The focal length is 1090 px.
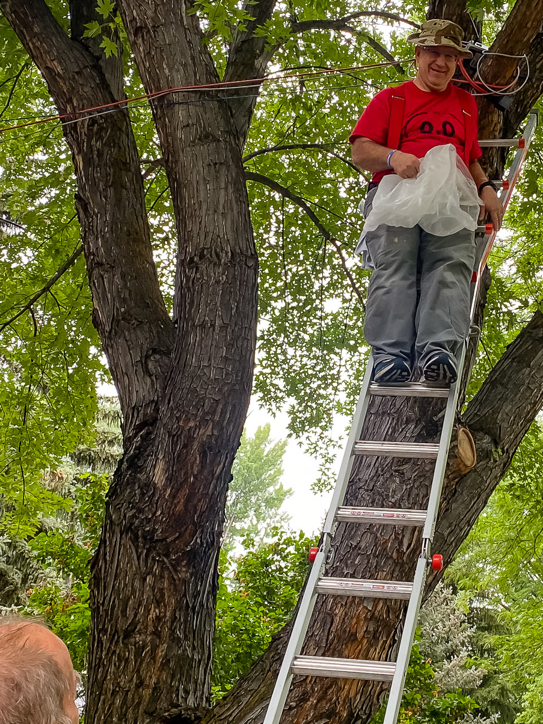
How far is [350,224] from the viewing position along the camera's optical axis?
29.2ft

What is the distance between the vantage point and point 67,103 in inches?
219

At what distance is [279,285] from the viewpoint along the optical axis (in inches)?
378

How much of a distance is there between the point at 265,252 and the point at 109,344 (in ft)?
14.4

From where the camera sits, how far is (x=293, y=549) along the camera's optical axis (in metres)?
9.79

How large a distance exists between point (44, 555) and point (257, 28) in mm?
5669

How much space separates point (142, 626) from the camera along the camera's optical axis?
4431 millimetres

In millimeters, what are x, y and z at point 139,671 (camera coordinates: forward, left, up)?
(4332, 533, -1255)

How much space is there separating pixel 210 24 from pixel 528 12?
2.10 m

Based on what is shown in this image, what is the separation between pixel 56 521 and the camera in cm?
2409

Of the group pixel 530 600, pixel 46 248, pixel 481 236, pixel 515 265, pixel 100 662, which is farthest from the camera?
pixel 530 600

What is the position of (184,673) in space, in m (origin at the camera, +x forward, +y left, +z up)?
(4.37, 0.35, -1.27)

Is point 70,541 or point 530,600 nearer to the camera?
point 70,541

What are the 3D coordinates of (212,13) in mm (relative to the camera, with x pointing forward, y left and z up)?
(5644, 294, 1748)

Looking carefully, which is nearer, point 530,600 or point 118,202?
point 118,202

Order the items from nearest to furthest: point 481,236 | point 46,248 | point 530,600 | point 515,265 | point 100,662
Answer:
1. point 100,662
2. point 481,236
3. point 46,248
4. point 515,265
5. point 530,600

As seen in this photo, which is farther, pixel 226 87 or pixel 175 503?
pixel 226 87

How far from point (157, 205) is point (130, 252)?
3503mm

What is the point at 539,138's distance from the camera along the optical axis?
7.09m

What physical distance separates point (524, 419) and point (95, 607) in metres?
2.07

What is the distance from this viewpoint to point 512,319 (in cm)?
841

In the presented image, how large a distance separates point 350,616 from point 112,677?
109 cm

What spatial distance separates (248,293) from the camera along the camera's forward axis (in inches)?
203
